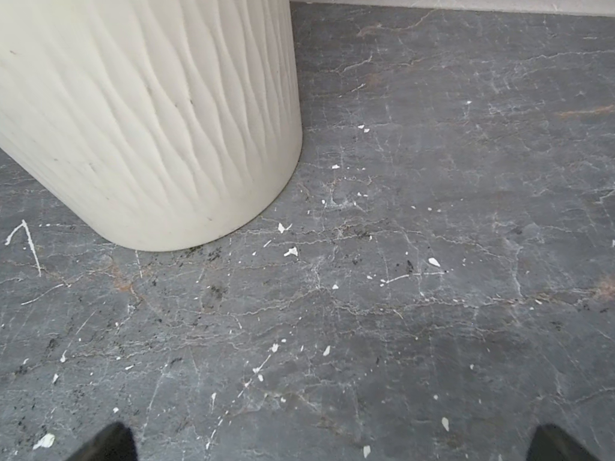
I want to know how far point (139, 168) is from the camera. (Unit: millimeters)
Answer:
Maybe 256 mm.
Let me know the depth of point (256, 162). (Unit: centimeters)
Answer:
Roughly 30.4 cm.
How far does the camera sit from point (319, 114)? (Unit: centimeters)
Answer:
It's 40.8 cm away.
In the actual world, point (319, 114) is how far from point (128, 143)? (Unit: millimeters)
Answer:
Straight line: 215 mm.
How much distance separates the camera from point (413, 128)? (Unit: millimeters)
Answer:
Somewhere near 378 mm.
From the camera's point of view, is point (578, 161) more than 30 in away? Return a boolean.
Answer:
False
